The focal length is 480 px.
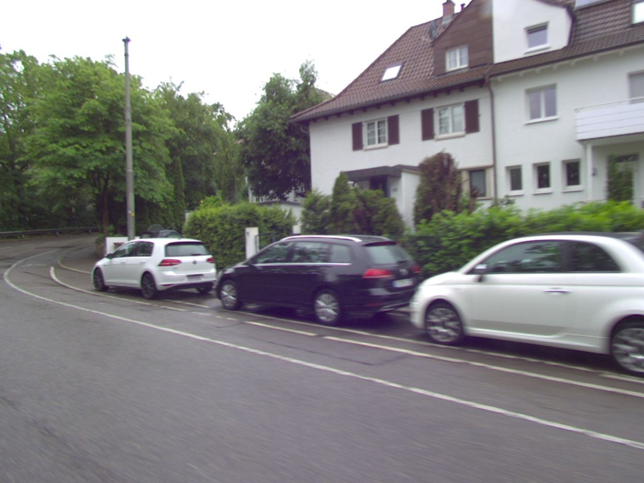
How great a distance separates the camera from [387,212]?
42.6ft

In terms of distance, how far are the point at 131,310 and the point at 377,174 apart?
1051 cm

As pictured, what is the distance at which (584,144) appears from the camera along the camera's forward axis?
15.8m

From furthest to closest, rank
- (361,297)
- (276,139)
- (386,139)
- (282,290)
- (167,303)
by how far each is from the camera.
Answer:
(276,139), (386,139), (167,303), (282,290), (361,297)

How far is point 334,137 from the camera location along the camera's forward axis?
23.4 metres

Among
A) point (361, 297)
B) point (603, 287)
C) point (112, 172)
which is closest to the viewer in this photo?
point (603, 287)

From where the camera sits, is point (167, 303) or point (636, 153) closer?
point (167, 303)

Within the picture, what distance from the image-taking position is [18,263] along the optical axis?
1029 inches

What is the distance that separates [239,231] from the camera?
15.5 meters

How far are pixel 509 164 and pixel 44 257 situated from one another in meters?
27.0

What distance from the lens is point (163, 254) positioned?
11401 millimetres

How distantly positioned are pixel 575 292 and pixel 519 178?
1590cm

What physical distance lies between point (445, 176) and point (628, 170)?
7.20 m

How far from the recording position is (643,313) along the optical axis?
4849 mm

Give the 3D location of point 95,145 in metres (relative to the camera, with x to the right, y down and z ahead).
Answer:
(-11.44, -4.73, 23.89)

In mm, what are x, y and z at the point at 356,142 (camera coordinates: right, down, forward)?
(1642, -4598, 22604)

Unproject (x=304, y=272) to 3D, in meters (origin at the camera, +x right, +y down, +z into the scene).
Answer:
(-0.31, 0.51, 8.20)

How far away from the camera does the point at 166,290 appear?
1114 centimetres

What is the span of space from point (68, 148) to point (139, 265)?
15601 millimetres

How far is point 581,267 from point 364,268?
10.5ft

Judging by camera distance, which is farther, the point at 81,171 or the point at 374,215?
the point at 81,171

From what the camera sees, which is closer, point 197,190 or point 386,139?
point 386,139

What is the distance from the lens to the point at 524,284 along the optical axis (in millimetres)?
5754
